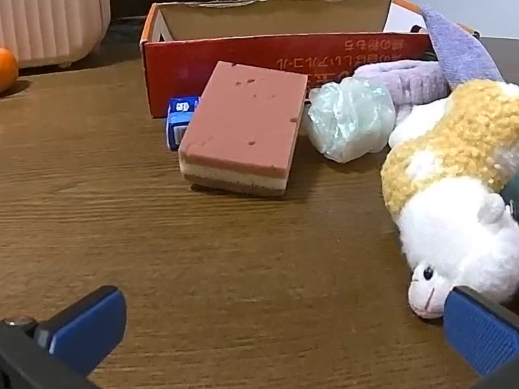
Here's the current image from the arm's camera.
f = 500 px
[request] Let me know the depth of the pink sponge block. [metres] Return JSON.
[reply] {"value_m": 0.314}
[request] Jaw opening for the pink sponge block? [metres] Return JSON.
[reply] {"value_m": 0.071}
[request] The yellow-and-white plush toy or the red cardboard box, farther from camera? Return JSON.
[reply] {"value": "red cardboard box"}
